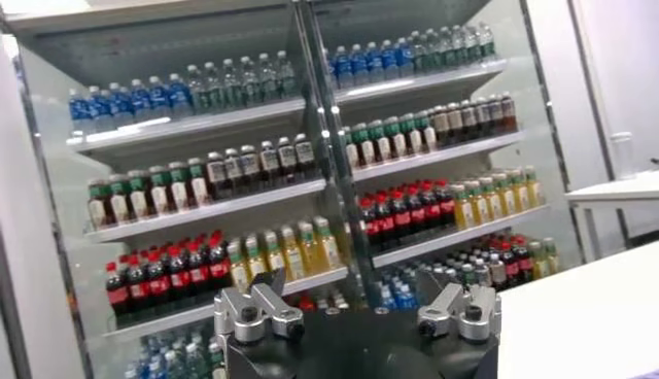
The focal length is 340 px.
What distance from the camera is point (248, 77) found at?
137.6cm

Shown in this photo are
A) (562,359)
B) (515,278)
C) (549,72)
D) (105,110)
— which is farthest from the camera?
(549,72)

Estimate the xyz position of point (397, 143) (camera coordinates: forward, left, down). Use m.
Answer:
(1.439, -0.289, -0.216)

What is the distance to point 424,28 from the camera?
1644mm

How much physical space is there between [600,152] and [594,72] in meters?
0.527

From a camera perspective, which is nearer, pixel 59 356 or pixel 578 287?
pixel 578 287

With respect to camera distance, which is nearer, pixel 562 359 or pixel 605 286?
pixel 562 359

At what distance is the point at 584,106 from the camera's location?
87.83 inches

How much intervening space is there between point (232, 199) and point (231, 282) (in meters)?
0.314

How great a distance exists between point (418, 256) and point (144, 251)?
3.907ft

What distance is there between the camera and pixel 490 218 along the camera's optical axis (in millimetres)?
1483

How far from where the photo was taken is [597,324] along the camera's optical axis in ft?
1.406

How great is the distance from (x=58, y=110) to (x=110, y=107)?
0.176m

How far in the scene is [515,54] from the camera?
4.907 ft

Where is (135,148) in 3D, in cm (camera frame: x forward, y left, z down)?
(135.2, 77.8, -18.4)

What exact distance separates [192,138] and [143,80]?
0.370 meters

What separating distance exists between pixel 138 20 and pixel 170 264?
879 mm

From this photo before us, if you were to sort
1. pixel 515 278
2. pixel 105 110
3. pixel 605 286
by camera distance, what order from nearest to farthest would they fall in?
pixel 605 286 < pixel 105 110 < pixel 515 278

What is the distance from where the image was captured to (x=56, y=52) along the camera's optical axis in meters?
1.232

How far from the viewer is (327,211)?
138.5cm

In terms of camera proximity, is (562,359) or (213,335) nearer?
(562,359)

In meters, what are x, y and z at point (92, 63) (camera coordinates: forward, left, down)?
(1.335, 0.944, -0.521)

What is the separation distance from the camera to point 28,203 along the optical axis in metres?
1.675
